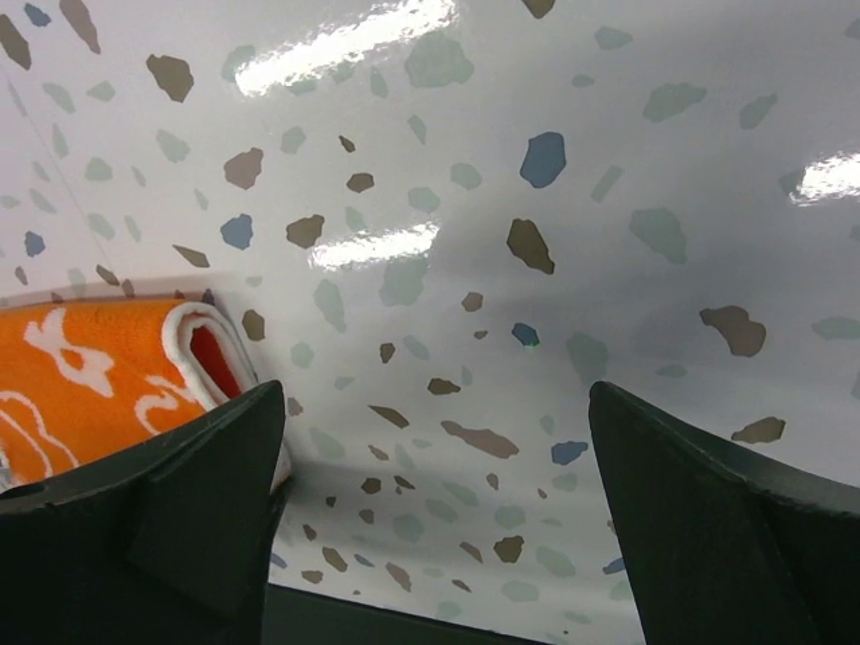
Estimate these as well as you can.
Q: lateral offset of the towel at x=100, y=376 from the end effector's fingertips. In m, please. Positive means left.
+0.16
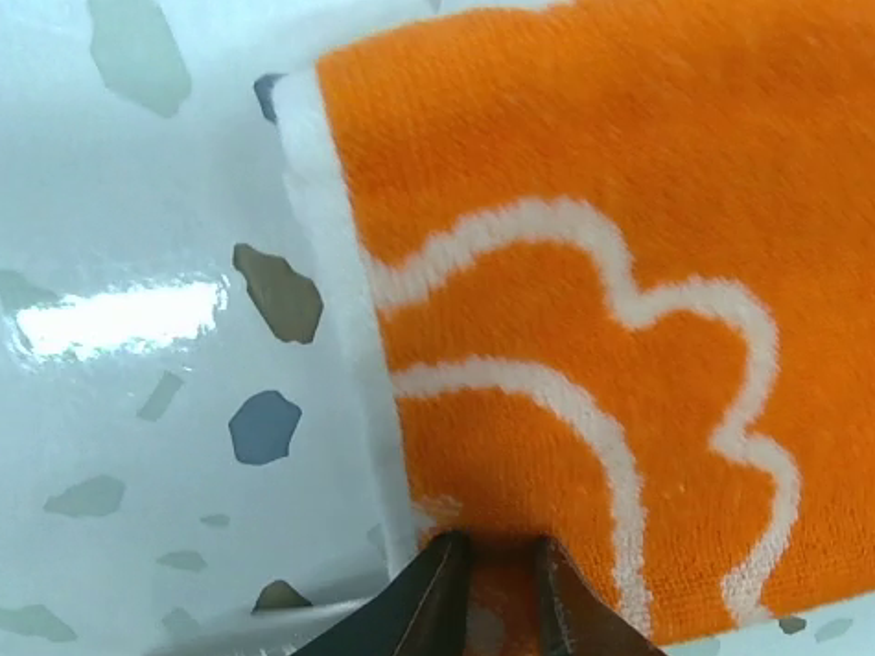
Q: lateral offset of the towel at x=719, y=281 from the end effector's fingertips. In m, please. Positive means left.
-0.04
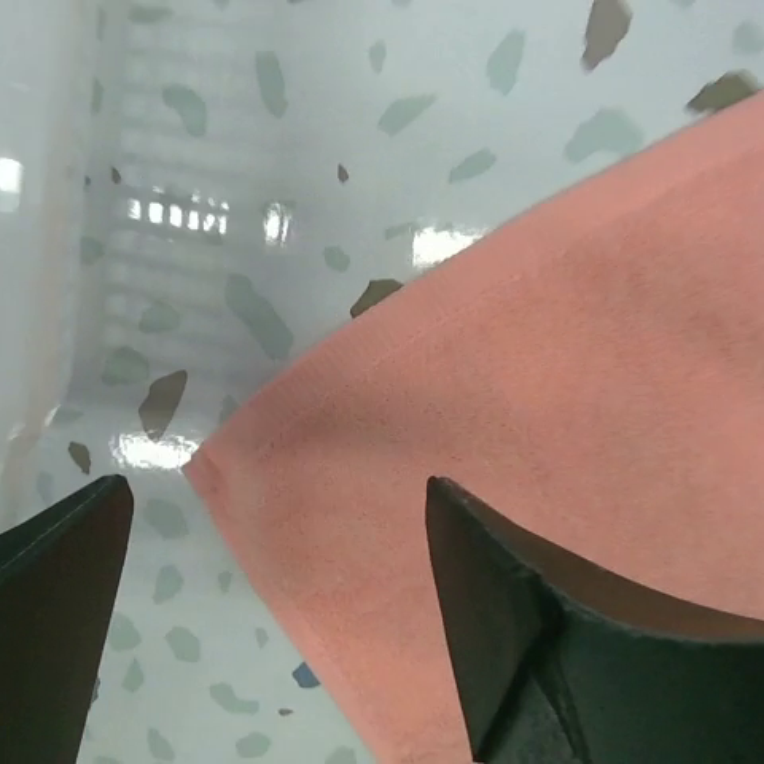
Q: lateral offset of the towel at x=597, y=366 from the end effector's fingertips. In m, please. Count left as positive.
-0.10
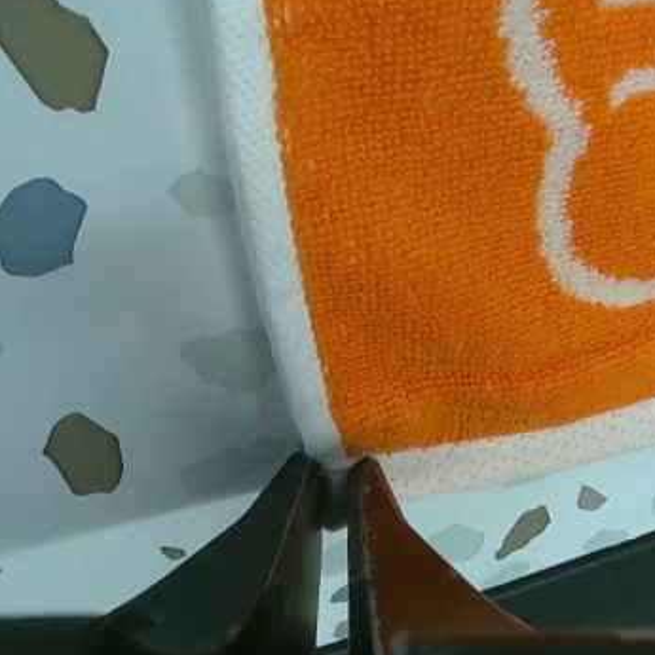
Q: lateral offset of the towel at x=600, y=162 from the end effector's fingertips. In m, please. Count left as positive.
-0.05
